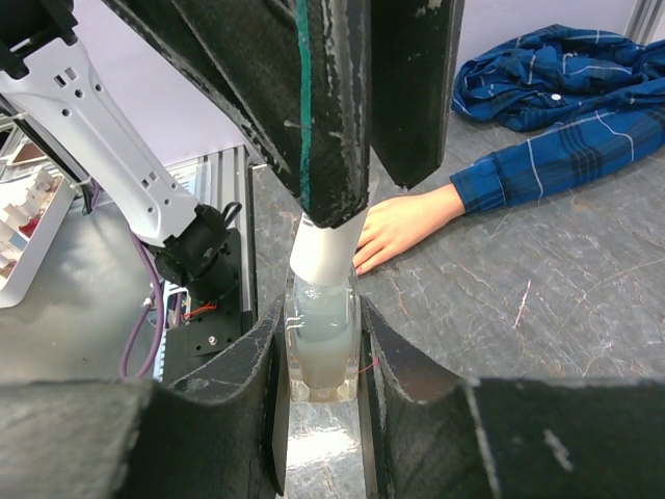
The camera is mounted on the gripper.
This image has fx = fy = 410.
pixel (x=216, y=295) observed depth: 52.3 centimetres
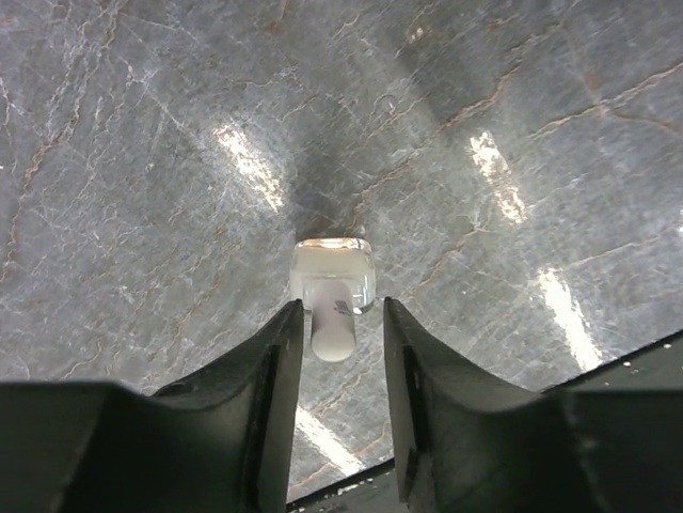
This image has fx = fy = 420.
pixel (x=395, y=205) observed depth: 18.9 centimetres
